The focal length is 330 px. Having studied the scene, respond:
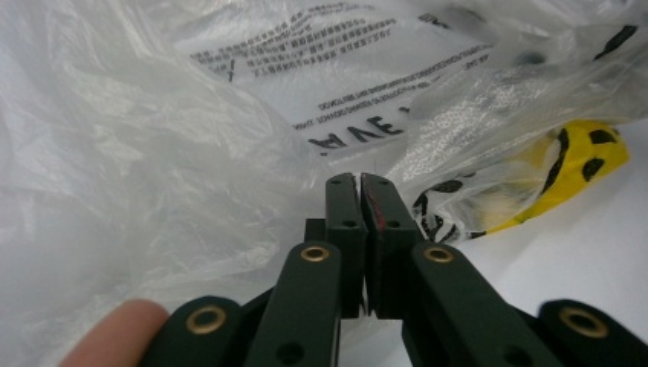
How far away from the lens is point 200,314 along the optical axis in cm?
5.8

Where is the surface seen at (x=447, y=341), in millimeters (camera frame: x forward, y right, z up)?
(52, 19, -25)

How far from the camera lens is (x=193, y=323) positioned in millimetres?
56

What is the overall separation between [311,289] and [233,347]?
0.052 ft

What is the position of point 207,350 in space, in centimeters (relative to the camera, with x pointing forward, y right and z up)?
(5.0, -1.8, -2.5)

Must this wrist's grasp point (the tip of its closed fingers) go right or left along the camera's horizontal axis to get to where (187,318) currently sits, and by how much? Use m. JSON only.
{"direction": "left", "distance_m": 0.033}

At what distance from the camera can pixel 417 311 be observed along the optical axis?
0.067 m

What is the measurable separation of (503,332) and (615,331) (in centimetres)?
2.0

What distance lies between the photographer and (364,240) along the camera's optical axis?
0.077 m

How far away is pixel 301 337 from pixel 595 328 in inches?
1.87

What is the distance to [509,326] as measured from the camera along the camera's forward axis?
0.050 m

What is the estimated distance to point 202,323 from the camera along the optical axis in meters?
0.056

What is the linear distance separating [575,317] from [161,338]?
6.9cm

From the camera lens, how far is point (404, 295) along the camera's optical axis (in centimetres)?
7.5

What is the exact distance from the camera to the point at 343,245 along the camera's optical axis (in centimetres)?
7.7

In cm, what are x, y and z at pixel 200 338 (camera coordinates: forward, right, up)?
(5.2, -2.0, -2.4)

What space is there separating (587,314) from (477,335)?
0.077ft

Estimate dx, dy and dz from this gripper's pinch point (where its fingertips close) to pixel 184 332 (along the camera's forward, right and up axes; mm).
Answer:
(-60, -32, -17)

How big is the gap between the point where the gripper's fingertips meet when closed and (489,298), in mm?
61

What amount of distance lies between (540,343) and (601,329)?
15 millimetres

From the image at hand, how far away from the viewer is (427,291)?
61 millimetres
